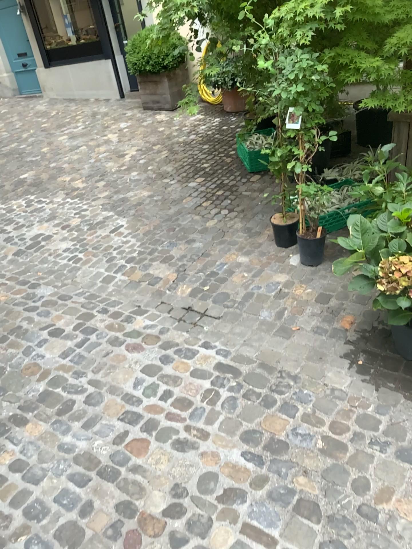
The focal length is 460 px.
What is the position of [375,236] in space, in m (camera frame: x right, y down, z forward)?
(0.71, -0.14, 1.92)

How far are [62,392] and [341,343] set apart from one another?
1.41 metres

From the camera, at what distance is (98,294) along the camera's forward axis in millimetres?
3002

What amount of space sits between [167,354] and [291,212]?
124 centimetres

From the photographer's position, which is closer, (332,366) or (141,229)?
(332,366)

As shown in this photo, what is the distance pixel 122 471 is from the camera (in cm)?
181

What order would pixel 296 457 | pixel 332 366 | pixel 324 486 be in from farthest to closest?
pixel 332 366
pixel 296 457
pixel 324 486

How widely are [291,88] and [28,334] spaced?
203cm

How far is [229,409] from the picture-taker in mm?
2014

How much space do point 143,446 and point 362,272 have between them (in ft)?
3.87

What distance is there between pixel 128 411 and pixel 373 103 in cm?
210

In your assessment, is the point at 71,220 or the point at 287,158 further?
the point at 71,220

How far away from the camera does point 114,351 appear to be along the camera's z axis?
2457mm

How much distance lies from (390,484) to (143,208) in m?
3.05

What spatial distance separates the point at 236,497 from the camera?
1652 mm

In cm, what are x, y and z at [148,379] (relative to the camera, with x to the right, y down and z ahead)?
(-28, 54, 224)

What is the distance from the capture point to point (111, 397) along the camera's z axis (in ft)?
7.11

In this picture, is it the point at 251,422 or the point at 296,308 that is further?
the point at 296,308

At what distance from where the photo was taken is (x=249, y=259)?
3127 millimetres

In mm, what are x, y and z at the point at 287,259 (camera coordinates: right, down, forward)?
(548, -60, 3051)

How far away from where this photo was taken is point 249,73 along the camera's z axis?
11.4 feet

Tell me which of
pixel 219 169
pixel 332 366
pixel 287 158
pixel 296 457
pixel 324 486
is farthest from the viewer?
pixel 219 169

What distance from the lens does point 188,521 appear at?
1.59 metres
